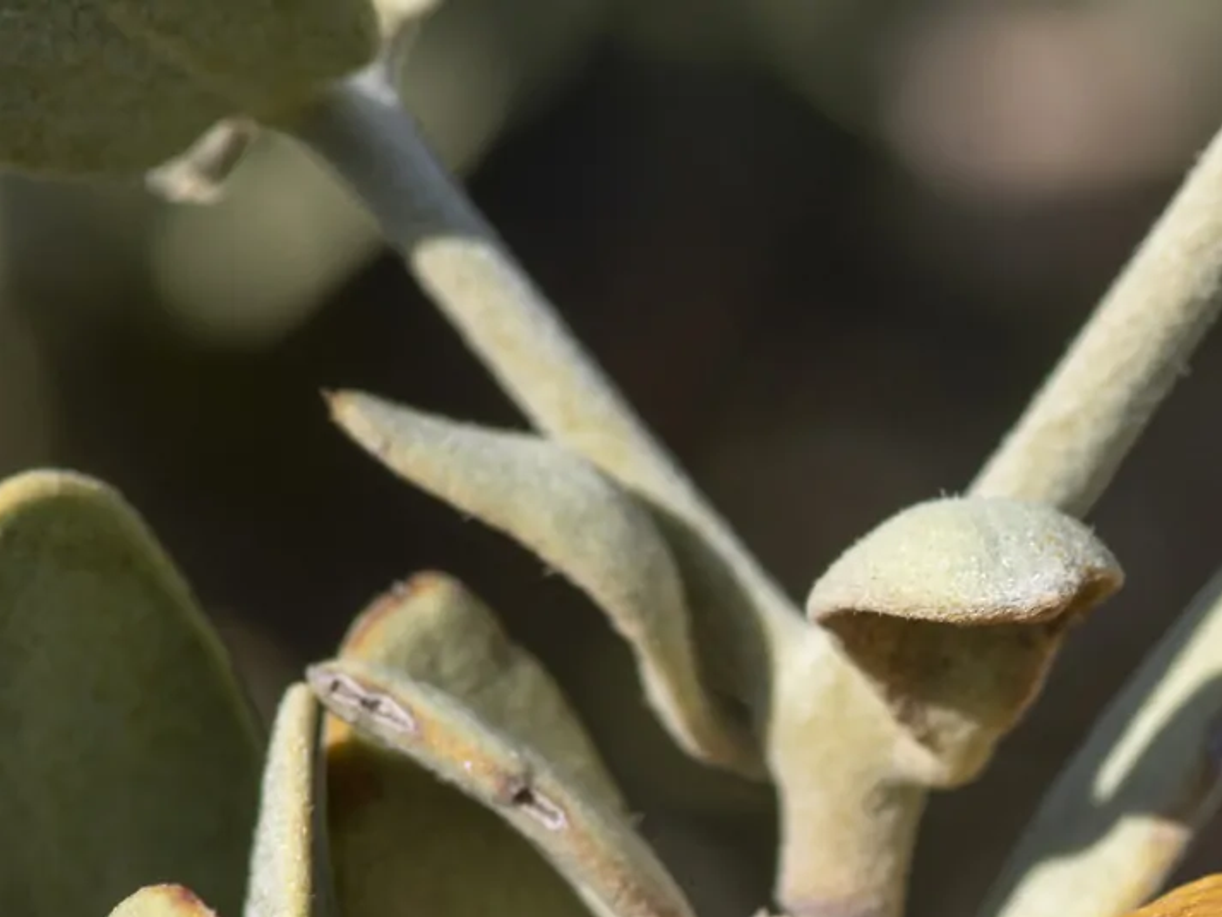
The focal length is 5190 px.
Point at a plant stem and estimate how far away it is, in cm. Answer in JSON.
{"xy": [513, 317], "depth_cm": 12.0}
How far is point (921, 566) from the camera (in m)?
0.11
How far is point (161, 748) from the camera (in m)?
0.12
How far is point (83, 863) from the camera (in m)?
0.12
